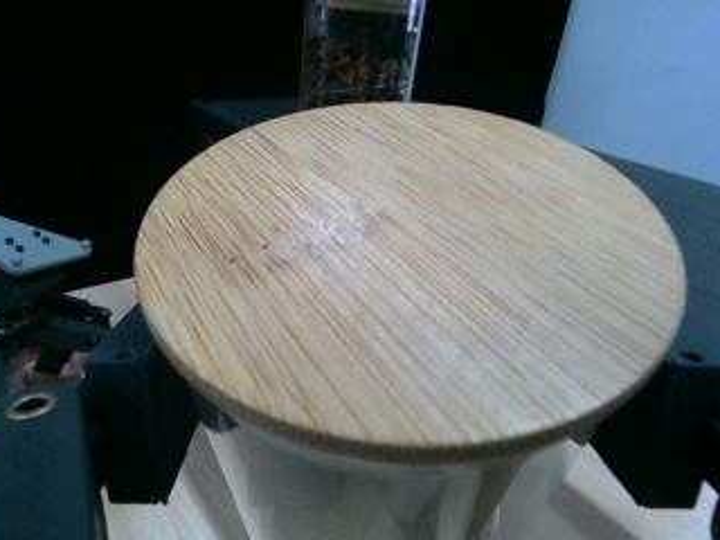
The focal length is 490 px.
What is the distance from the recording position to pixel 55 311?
0.32m

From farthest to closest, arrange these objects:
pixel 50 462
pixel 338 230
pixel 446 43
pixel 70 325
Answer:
pixel 446 43 → pixel 70 325 → pixel 338 230 → pixel 50 462

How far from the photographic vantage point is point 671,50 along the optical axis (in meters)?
1.47

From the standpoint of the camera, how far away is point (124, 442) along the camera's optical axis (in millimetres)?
72

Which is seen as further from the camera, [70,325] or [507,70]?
[507,70]

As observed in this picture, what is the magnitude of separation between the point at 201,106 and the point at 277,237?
0.29 metres

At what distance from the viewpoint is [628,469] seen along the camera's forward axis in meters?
0.08

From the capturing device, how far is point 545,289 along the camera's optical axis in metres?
0.07

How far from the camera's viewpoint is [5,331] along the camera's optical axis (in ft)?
0.92

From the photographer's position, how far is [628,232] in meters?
0.07

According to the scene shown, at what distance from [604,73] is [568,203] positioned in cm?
181.9

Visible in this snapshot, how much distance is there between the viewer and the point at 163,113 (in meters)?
0.98

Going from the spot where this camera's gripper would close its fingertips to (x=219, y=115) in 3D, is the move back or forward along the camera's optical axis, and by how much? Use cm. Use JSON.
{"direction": "forward", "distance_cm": 19.2}

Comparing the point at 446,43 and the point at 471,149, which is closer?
the point at 471,149

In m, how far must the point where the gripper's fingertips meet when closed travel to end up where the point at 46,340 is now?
0.29

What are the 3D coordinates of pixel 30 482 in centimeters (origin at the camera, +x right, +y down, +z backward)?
(-3.6, 2.3, -5.1)

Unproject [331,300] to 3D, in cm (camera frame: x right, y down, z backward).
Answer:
(-0.4, 0.4, -6.3)

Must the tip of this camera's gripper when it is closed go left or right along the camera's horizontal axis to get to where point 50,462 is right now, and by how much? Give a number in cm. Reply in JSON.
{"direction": "left", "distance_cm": 3.9}

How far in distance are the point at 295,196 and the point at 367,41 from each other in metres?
0.20

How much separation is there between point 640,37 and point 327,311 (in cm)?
182.3

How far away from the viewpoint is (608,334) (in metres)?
0.06

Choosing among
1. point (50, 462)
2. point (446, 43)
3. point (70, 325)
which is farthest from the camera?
point (446, 43)

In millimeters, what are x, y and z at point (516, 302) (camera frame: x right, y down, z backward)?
(20, 4, -64)

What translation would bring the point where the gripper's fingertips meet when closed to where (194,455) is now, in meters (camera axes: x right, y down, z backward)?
(-0.119, 0.121, -0.221)

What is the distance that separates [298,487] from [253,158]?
5.7cm

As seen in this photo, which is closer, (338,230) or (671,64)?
(338,230)

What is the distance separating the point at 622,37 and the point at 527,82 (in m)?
0.29
